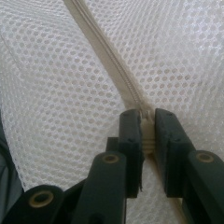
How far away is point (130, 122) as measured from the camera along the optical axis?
0.084 metres

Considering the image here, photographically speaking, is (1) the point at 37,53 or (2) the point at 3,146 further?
(2) the point at 3,146

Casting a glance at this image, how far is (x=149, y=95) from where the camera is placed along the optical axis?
10.3cm

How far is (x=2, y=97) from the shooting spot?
11.9cm

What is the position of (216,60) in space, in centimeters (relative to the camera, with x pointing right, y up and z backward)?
(5.6, 2.8, -10.5)

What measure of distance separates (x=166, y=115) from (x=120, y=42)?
2.18 inches

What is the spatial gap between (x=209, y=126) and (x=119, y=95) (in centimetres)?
4.5

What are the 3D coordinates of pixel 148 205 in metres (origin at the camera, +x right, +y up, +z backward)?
(0.017, -0.043, -0.092)

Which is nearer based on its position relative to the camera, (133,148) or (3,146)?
(133,148)

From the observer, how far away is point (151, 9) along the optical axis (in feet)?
0.424

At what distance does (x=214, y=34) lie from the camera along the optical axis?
10.5 cm

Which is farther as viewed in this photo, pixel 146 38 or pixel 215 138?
pixel 146 38

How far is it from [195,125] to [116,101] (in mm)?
40

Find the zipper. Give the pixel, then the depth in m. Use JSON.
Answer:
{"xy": [107, 51], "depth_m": 0.113}

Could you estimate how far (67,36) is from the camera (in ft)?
0.374

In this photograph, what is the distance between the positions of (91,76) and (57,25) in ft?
0.141

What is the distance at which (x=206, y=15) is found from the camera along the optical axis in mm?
107

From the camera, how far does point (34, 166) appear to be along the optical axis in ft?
0.342
